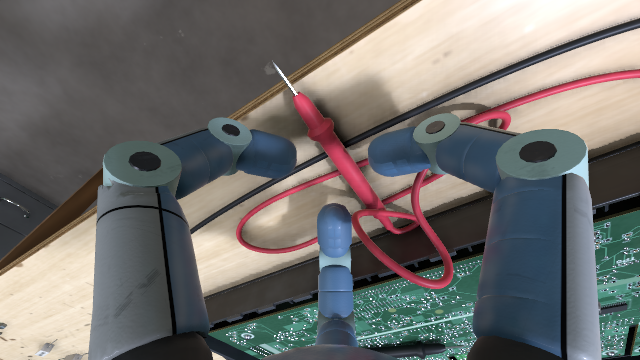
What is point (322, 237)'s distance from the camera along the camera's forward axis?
136mm

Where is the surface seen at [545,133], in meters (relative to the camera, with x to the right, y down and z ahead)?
(0.057, -0.012, 0.068)

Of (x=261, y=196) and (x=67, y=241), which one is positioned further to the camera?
(x=67, y=241)

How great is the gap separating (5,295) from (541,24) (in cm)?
43.3

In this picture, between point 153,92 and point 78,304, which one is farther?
point 153,92

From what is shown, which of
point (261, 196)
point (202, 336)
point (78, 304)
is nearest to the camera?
point (202, 336)

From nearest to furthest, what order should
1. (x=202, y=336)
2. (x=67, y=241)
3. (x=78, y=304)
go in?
(x=202, y=336)
(x=67, y=241)
(x=78, y=304)

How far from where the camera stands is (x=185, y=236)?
6.4 cm

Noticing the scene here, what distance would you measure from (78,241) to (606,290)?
353 mm

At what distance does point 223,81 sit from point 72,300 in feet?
2.52

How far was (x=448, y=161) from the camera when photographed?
87 millimetres

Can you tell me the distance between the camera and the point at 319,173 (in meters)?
0.15

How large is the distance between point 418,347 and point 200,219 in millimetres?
197

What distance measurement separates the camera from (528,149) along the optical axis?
0.07 meters

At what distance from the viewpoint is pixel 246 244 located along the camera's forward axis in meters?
0.18

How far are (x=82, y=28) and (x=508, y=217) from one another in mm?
1136

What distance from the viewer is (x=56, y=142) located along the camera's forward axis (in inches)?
41.16

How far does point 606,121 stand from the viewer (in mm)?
125

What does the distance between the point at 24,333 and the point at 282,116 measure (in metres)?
0.42

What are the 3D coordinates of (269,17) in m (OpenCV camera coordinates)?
(-0.143, -0.461, 0.761)

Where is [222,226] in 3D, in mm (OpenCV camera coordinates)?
(-65, 31, 178)

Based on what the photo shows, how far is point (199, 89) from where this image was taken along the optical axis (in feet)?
2.95

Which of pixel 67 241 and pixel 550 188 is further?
pixel 67 241
